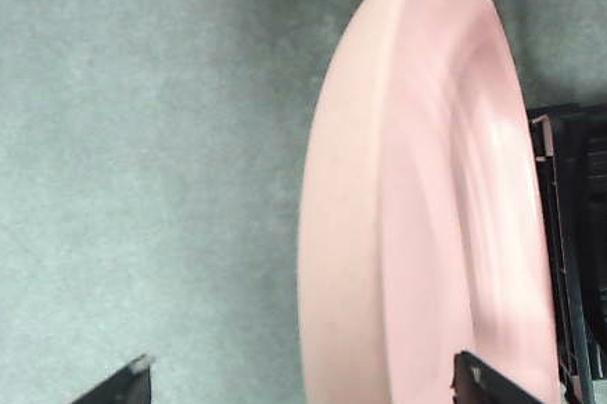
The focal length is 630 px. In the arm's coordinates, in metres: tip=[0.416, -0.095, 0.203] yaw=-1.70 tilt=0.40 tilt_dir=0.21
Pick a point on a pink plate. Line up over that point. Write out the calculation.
Pink plate: at (455, 194)
Going straight down, the gripper lands at: (309, 374)
Error right in the image ≈ 0.039 m
Error up in the image ≈ 0.042 m
Image right, in the arm's axes = (cos(yaw), sin(yaw)) = (cos(-1.70), sin(-1.70)) = (-0.129, -0.992)
Image up, in the arm's axes = (-sin(yaw), cos(yaw)) = (0.992, -0.129)
Move = error right · image right + error up · image up = 0.039 · (-0.129, -0.992) + 0.042 · (0.992, -0.129) = (0.037, -0.044) m
Goal = tip + move = (0.416, -0.095) + (0.037, -0.044) = (0.453, -0.139) m
Length of the move = √(0.037² + (-0.044)²) = 0.057 m
Lined up before the move (within 0.02 m)? 0.057 ≥ 0.02, so no
